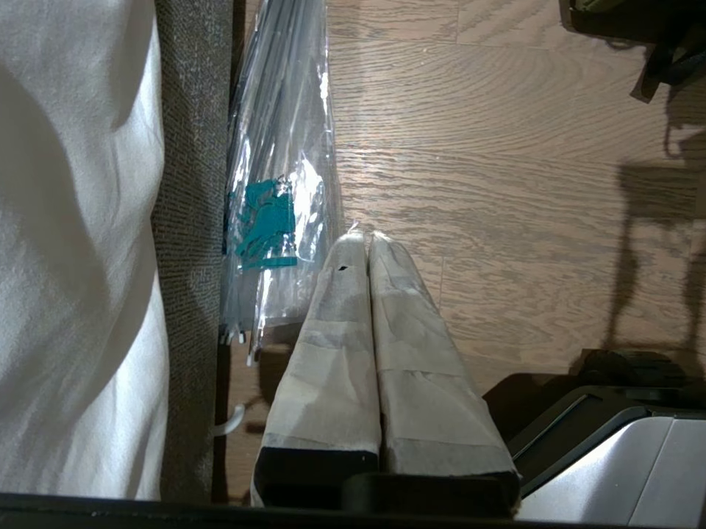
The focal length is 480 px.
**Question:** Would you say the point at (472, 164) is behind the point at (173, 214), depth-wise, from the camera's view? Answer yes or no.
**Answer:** yes

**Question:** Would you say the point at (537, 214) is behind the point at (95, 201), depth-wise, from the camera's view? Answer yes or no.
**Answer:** yes

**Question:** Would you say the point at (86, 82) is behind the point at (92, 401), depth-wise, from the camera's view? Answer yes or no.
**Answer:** no

